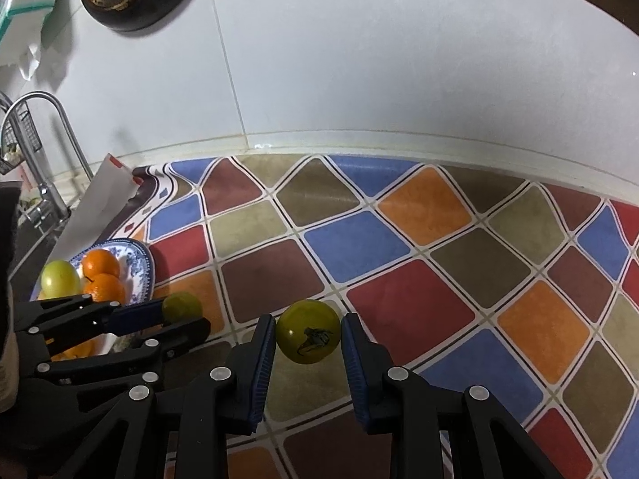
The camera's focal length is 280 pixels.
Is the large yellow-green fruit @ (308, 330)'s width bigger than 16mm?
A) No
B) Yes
B) Yes
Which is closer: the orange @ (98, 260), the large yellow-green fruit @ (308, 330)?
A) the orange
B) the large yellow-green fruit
B) the large yellow-green fruit
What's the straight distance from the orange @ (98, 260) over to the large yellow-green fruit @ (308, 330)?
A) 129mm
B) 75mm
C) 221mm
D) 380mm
C) 221mm
